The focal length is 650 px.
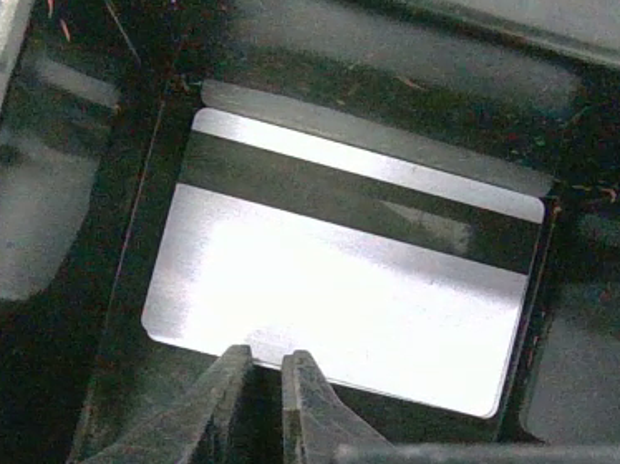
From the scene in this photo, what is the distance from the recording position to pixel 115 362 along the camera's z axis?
146 millimetres

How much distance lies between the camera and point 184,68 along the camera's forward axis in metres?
0.133

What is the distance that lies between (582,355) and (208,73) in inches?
3.72

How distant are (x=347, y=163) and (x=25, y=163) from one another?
0.264 ft

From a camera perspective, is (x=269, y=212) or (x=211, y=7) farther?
(x=269, y=212)

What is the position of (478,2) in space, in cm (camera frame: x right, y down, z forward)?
(2.2, -3.0, 8.7)

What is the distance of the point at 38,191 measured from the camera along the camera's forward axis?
0.093m

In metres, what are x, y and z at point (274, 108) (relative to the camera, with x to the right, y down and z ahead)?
(-0.008, -0.026, 0.143)

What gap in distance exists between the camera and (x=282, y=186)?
0.495 feet

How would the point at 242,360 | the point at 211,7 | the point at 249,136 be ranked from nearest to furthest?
the point at 211,7 → the point at 242,360 → the point at 249,136

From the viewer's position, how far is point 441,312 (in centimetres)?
15.3

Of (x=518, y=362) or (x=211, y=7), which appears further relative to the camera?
(x=518, y=362)

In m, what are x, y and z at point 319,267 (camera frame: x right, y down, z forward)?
(0.002, 0.008, 0.150)

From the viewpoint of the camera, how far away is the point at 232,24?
0.105m

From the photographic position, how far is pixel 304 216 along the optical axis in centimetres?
15.1

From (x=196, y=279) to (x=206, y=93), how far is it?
0.135 feet

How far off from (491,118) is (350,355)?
0.063 meters

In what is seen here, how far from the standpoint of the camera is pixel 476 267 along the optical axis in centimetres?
15.4

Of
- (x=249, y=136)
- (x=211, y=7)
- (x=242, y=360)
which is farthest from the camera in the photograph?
(x=249, y=136)

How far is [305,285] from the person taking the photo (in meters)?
0.150

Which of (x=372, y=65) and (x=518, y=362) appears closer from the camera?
(x=372, y=65)

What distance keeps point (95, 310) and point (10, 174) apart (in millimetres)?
59

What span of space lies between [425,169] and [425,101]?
3.8cm
